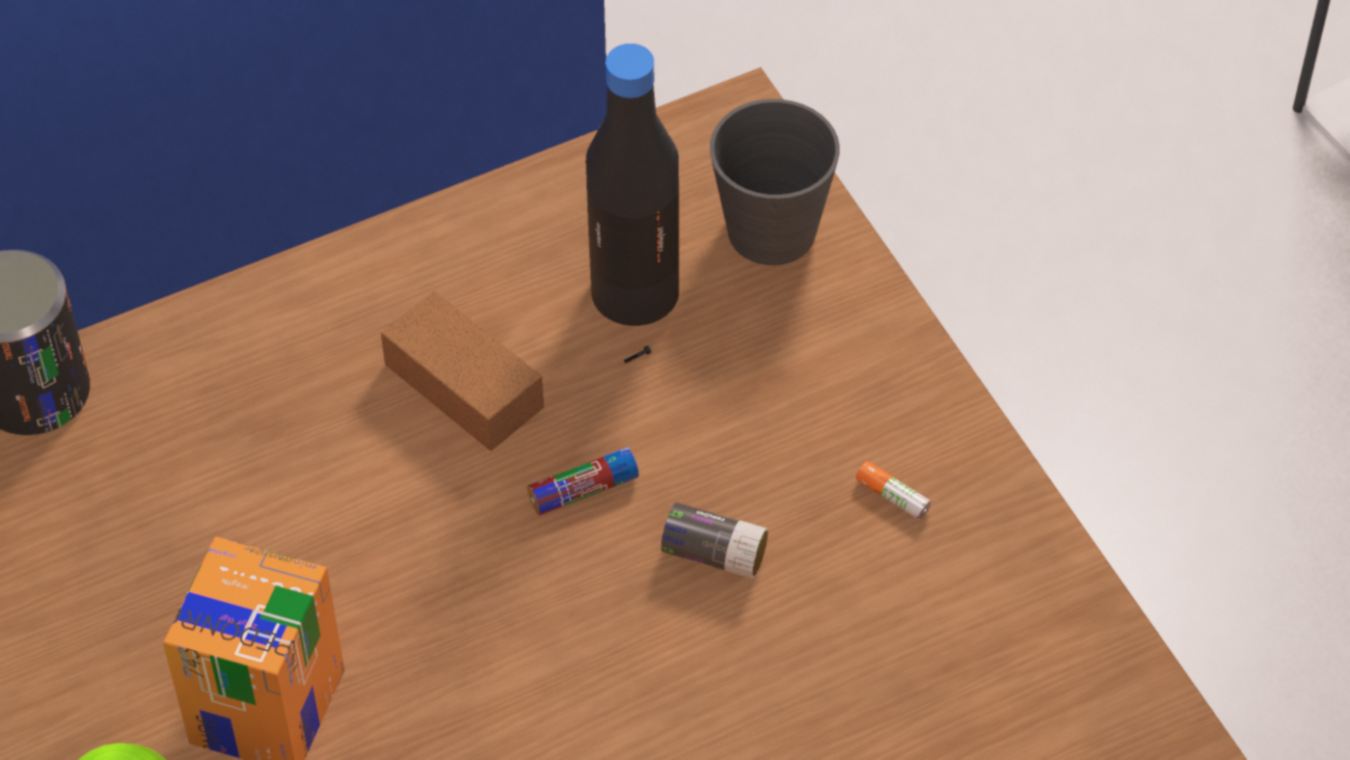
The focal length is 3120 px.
Could you estimate how far the battery at (715, 540) is from the camera? In cm, please. 196 centimeters
Looking at this photo, what's the depth of the bottle at (633, 198)? In cm, please. 198 centimeters
between pixel (661, 59) and the box at (463, 370) which is further from camera Pixel (661, 59)
